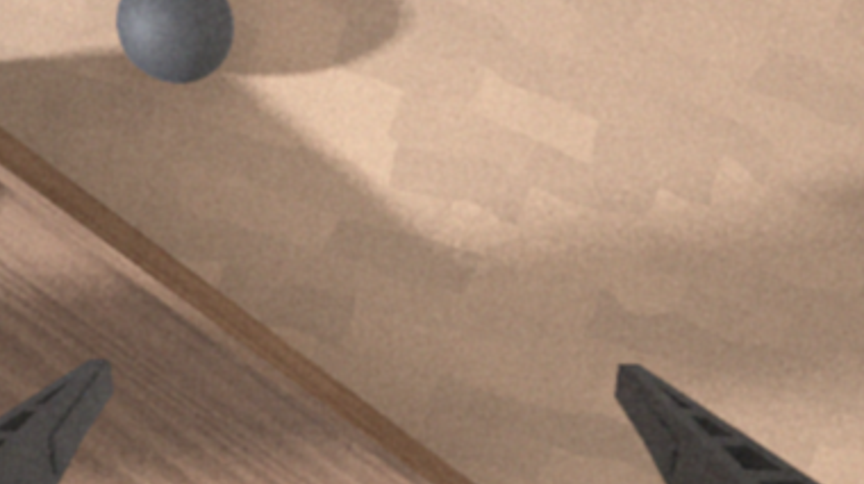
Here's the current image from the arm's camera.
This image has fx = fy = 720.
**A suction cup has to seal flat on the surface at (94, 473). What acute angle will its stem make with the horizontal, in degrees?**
90°

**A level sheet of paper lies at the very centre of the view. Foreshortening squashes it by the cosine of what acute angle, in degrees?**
19°

